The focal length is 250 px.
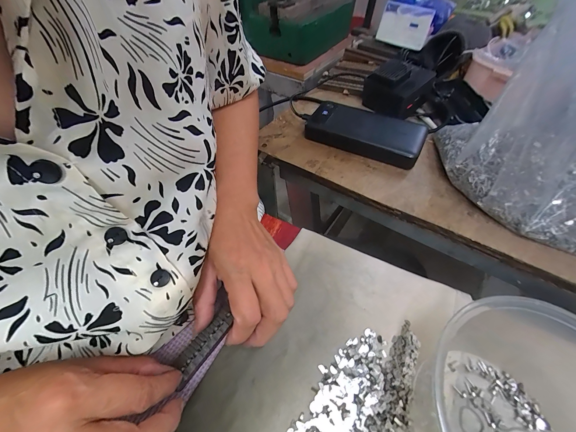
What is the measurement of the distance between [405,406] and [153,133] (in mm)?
274

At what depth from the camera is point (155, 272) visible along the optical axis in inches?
6.79

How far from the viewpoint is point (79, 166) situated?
0.132m

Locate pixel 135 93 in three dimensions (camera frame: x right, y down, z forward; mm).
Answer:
(-91, -73, 150)

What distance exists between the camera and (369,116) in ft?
1.173

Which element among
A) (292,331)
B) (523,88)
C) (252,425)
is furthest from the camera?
(523,88)

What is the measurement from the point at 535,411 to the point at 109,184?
0.348m

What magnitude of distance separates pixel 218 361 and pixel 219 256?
0.317 feet

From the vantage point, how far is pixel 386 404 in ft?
0.642

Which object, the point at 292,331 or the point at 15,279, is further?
the point at 292,331

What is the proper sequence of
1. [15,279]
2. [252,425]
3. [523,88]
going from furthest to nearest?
[523,88], [252,425], [15,279]

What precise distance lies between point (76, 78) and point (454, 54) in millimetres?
544

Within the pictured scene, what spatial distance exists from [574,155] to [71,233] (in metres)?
0.433

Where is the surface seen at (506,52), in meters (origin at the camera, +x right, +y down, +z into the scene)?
(0.379, -0.283, 0.433)

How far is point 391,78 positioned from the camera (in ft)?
1.221

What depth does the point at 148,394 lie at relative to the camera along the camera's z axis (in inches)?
6.37

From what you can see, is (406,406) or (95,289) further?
(406,406)

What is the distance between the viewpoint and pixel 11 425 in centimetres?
12.9

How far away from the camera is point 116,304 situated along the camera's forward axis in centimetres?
16.0

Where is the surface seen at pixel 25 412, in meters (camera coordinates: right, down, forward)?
(-0.138, 0.103, 0.131)

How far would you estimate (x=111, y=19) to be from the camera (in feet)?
0.444

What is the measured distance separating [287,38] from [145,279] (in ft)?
2.020

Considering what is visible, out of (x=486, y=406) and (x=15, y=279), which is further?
(x=486, y=406)
